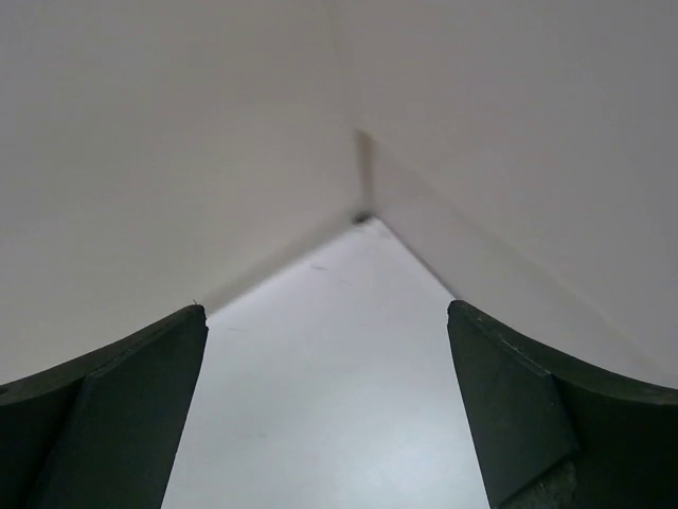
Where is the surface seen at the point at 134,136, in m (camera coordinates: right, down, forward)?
(-0.175, -0.103, 0.351)

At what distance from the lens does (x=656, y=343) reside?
0.802ft

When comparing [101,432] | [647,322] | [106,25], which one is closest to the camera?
[101,432]

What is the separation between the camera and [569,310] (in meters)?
0.299

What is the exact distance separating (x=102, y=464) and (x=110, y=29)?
31.4 centimetres

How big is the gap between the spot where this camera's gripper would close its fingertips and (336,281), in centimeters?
37.9

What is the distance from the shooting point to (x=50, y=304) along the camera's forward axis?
0.410m

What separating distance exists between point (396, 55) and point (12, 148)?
0.292 meters

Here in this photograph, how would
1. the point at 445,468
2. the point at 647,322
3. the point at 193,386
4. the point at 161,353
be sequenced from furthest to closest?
the point at 445,468 → the point at 647,322 → the point at 193,386 → the point at 161,353

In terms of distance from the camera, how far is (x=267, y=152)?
0.443 metres

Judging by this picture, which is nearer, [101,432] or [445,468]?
[101,432]

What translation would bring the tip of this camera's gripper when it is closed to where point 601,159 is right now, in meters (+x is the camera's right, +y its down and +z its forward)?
(0.134, -0.068, 0.056)

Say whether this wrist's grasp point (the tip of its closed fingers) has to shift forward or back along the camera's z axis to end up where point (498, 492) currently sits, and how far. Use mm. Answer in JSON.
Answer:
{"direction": "back", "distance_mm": 47}

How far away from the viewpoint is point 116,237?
0.404 meters

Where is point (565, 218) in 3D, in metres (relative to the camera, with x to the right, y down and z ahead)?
(0.135, -0.023, 0.250)

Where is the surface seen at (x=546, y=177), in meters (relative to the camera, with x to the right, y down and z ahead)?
(0.120, -0.047, 0.244)

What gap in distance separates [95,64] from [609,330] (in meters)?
0.404

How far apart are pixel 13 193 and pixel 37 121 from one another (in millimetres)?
65

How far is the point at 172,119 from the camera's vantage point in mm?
360

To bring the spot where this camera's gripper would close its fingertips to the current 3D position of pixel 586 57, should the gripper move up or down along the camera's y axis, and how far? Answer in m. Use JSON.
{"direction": "up", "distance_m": 0.107}

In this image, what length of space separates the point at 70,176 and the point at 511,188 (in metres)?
0.344

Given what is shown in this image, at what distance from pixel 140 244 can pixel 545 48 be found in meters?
0.389

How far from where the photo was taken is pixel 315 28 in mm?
377

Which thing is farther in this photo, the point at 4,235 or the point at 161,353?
the point at 4,235

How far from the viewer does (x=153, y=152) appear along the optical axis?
1.214ft

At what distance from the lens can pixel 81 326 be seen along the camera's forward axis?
0.449 metres
